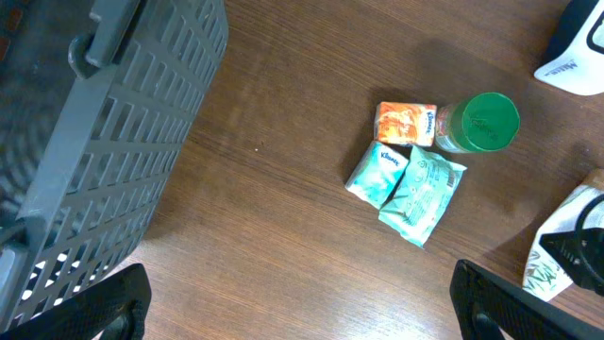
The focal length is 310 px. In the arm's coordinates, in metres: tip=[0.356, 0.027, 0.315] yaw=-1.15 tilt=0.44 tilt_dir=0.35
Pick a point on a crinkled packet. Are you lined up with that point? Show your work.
Crinkled packet: at (411, 212)
Spot straight below the gripper: (295, 192)
Offset right in the image ~ 0.147 m
Offset up in the image ~ -0.022 m
Image right, in the arm's axes = (cos(yaw), sin(yaw)) = (cos(-1.15), sin(-1.15)) = (0.408, -0.913)
Image up, in the arm's axes = (-sin(yaw), cos(yaw)) = (0.913, 0.408)
Move = offset right * image right + offset up * image up = 0.147 * (0.408, -0.913) + (-0.022) * (0.913, 0.408) = (0.040, -0.143) m
Goal = tip + move = (0.356, 0.027) + (0.040, -0.143) = (0.396, -0.116) m
Distance to move = sqrt(0.040**2 + (-0.143)**2) = 0.148 m
Lined up (within 0.02 m)? 0.148 >= 0.02, so no
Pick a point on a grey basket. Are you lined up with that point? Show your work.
Grey basket: at (82, 187)
Spot straight below the gripper: (295, 192)
Offset right in the image ~ -0.138 m
Offset up in the image ~ 0.020 m
Image right, in the arm's axes = (cos(yaw), sin(yaw)) = (cos(-1.15), sin(-1.15)) = (0.408, -0.913)
Image up, in the arm's axes = (-sin(yaw), cos(yaw)) = (0.913, 0.408)
Move = offset right * image right + offset up * image up = -0.138 * (0.408, -0.913) + 0.020 * (0.913, 0.408) = (-0.038, 0.134) m
Goal = tip + move = (0.356, 0.027) + (-0.038, 0.134) = (0.318, 0.161) m
Distance to move = sqrt((-0.038)**2 + 0.134**2) = 0.139 m
Lined up (within 0.02 m)? 0.139 >= 0.02, so no
